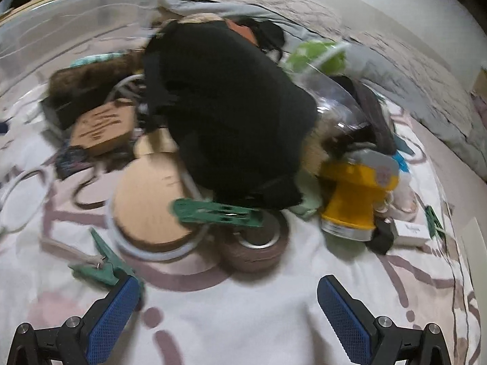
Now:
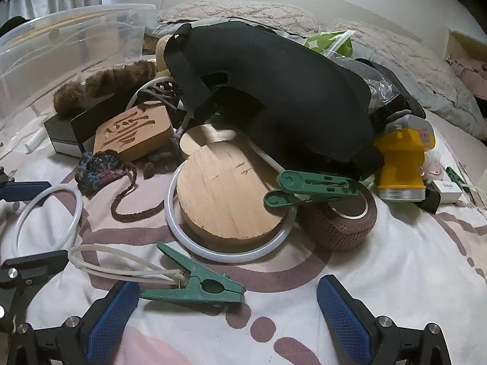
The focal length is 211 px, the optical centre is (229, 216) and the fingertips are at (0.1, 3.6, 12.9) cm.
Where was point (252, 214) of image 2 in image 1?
[164, 223]
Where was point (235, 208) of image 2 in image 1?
[152, 215]
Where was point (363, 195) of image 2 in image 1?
[278, 225]
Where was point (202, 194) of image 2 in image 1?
[131, 197]
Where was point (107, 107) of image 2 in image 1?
[90, 97]
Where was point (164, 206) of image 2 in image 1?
[107, 201]
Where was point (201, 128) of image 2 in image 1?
[159, 133]
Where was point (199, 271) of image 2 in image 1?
[114, 260]
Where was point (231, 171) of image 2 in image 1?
[159, 182]
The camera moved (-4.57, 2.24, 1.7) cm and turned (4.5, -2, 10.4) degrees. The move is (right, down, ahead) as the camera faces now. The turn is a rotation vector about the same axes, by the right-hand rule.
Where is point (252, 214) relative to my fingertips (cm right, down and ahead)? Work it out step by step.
Match in image 1: (164, 223)
Lens distortion: small
With the camera's turn undone = (164, 223) rotated by (-4.5, 2, -10.4) degrees = (175, 250)
Disparity in x = 175 - 252 = -77 px
Pixels from centre = 175 - 229 = -54 px
Depth = (focal length * move right - pixels from centre * move ahead) / disparity = (211 * (-4.57) - (-54) * 1.7) / (-77) = (-964.27 - (-91.8)) / (-77) = -872.47 / (-77) = 11.3 cm
Right of the camera = (x - centre x) * depth / focal length = (252 - 229) * 11.3 / 211 = 1.2 cm
Down from the camera = (y - centre y) * depth / focal length = (214 - 216) * 11.3 / 211 = -0.1 cm
From the fingertips = (right, down, depth) - fingertips = (1.2, -0.1, 11.3) - (0.1, 3.6, 12.9) = (1.1, -3.7, -1.6) cm
Is that point where the fingertips would close? no
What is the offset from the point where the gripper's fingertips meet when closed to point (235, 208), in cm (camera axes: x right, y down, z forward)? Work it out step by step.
Match in image 1: (152, 215)
Lens distortion: small
With the camera's turn undone = (152, 215) rotated by (-4.5, 2, -10.4) degrees = (162, 245)
Disparity in x = 162 - 235 = -73 px
Pixels from centre = 162 - 229 = -67 px
Depth = (focal length * move right - pixels from centre * move ahead) / disparity = (211 * (-4.57) - (-67) * 1.7) / (-73) = (-964.27 - (-113.9)) / (-73) = -850.37 / (-73) = 11.6 cm
Right of the camera = (x - centre x) * depth / focal length = (235 - 229) * 11.6 / 211 = 0.3 cm
Down from the camera = (y - centre y) * depth / focal length = (208 - 216) * 11.6 / 211 = -0.4 cm
From the fingertips = (right, down, depth) - fingertips = (0.3, -0.4, 11.6) - (0.1, 3.6, 12.9) = (0.2, -4.0, -1.3) cm
Is that point where the fingertips would close? no
